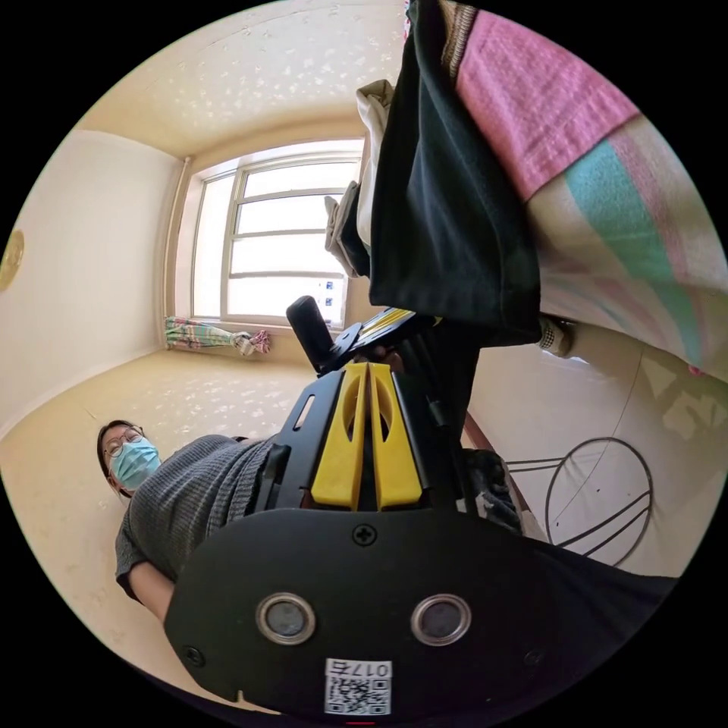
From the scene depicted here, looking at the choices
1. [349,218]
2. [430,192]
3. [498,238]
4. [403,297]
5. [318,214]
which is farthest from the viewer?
[318,214]

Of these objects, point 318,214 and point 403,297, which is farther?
point 318,214

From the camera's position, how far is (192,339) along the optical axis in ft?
6.48

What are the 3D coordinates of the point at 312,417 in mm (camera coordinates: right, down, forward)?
(-20, 19, 85)

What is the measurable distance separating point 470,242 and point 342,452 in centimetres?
13.9

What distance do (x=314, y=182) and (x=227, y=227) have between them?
3.565 ft

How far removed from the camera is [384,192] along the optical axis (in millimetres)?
210

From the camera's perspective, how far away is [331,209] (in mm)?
617

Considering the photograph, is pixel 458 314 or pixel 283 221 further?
pixel 283 221

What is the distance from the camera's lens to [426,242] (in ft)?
0.55

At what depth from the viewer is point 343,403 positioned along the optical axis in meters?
0.09

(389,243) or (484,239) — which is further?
(389,243)

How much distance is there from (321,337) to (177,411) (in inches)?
51.58

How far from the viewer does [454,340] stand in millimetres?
380

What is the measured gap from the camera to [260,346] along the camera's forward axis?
5.958ft

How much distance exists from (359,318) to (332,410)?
1730 millimetres

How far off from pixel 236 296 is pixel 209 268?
606 millimetres

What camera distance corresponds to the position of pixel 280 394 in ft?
4.46

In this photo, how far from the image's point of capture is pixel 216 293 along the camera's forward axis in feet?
6.77

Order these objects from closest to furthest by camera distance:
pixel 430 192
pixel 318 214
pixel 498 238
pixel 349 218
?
pixel 498 238
pixel 430 192
pixel 349 218
pixel 318 214

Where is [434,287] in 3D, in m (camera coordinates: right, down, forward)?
(0.064, -0.073, 0.171)

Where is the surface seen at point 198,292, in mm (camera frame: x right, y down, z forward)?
(-2047, -1000, 2108)

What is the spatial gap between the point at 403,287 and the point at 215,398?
4.650 feet
